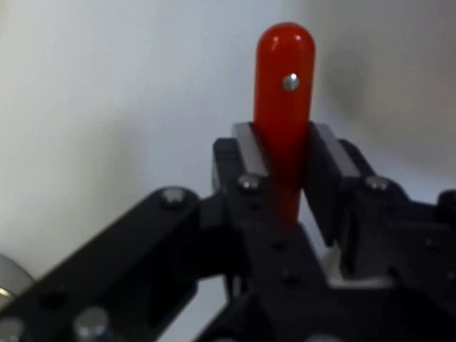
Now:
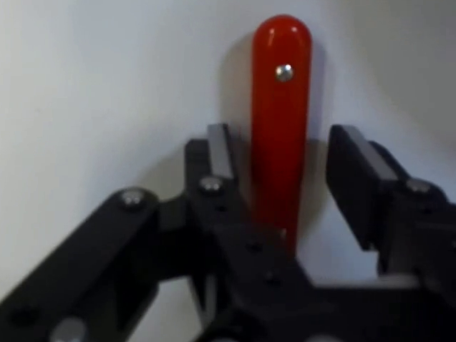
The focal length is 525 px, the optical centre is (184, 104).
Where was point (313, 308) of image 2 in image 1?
on the gripper
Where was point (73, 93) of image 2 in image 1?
[85, 53]
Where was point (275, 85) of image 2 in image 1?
moved
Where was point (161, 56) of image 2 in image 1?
[159, 33]
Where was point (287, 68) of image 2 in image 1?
moved
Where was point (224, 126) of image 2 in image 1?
moved
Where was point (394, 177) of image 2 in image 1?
on the gripper
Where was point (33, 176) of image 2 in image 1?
[43, 114]
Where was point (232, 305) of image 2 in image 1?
on the gripper
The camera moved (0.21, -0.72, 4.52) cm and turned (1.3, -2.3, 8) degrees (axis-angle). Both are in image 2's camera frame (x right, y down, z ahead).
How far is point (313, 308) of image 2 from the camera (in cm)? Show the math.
Match in image 1: it moves with the camera, so can't triangulate
Depth by eye ~ 8.0 cm
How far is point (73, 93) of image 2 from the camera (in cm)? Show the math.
Match in image 1: (85, 53)
Lens distortion: small
With the camera's turn undone = (85, 53) rotated by (-1.3, 2.3, -8) degrees = (102, 78)
Parallax in x = 102 - 73 = 29 px
Pixels from centre = 102 - 184 = -82 px
Depth = (focal length * move right - pixels from centre * move ahead) / parallax = (525 * 0.21 - (-82) * 4.52) / 29 = (110.25 - (-370.64)) / 29 = 480.89 / 29 = 16.6 cm
